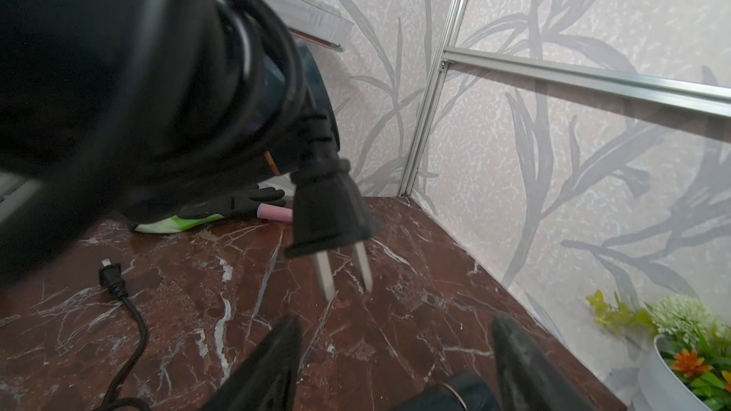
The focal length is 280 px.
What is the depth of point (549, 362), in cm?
7.1
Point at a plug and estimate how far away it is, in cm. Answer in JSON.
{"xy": [110, 274], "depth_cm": 32.9}
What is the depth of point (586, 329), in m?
0.460
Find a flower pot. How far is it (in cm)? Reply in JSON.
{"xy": [664, 396], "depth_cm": 29.7}
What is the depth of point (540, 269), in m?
0.533
